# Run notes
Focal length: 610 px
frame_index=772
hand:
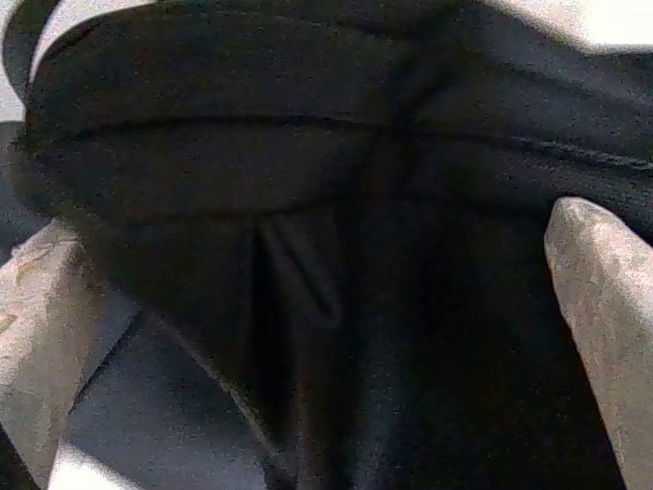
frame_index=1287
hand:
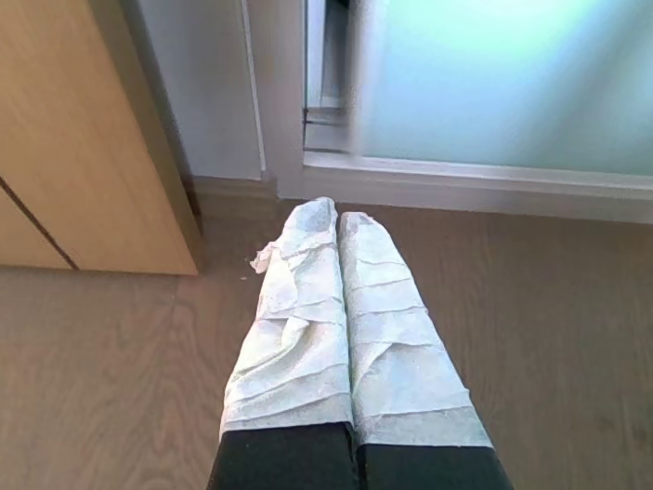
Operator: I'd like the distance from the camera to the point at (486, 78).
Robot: 23.7in
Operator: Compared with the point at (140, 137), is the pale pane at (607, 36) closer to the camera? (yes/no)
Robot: No
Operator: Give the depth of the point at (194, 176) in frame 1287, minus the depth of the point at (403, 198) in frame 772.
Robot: 24.0in
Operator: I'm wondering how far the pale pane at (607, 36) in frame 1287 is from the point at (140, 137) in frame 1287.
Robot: 16.2in
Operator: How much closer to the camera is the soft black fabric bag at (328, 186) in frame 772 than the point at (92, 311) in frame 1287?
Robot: 23.9in
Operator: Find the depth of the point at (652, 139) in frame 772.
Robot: 4.3in
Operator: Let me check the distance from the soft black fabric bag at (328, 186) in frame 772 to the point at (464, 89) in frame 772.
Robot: 1.2in
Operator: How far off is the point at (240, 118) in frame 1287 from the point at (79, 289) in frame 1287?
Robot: 11.8in
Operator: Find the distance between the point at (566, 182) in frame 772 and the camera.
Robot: 4.2in
